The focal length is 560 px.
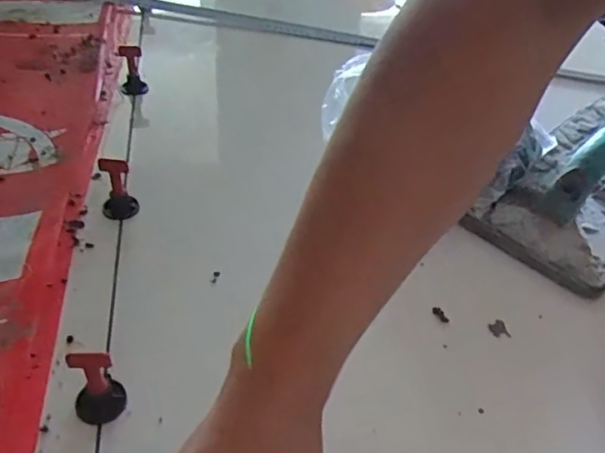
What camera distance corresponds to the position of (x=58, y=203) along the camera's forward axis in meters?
0.49

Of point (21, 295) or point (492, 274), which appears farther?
point (492, 274)

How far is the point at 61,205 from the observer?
0.49 m

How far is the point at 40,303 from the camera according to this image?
40.4 centimetres

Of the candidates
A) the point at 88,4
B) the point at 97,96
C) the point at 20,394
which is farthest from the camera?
the point at 88,4

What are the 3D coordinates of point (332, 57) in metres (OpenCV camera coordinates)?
(0.043, -0.248, 0.812)

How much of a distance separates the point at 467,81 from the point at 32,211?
1.249 feet

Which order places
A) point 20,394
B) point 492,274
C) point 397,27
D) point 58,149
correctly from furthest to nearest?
point 58,149
point 492,274
point 20,394
point 397,27

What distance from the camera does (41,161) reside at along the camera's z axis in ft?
1.75

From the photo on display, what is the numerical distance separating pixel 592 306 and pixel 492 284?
0.08 metres

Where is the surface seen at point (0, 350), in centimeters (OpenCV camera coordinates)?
(-19.9, 8.2, 36.6)

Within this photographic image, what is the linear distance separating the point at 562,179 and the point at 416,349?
0.22m

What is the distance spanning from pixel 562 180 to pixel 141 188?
0.51 m

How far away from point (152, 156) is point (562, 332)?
1.715ft

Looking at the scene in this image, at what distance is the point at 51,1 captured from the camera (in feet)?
2.70

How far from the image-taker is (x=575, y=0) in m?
0.24

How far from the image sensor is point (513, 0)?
24.2 cm

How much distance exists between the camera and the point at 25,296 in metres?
0.40

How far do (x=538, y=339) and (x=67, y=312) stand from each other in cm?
35.1

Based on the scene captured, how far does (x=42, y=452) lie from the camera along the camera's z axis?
0.33m

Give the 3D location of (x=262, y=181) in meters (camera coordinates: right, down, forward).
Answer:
(-0.059, -0.067, 0.825)

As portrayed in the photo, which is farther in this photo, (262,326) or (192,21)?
(192,21)

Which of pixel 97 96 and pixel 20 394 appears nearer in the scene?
pixel 20 394
